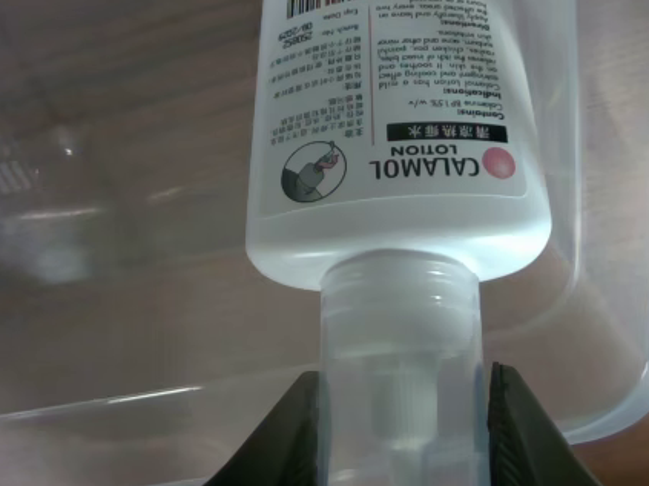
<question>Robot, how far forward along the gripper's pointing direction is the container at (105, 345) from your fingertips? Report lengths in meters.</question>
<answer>~0.100m</answer>
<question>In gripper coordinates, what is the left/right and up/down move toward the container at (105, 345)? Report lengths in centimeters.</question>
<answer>left 12.3cm, down 7.0cm</answer>
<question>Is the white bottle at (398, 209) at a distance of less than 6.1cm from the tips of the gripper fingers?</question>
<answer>yes</answer>
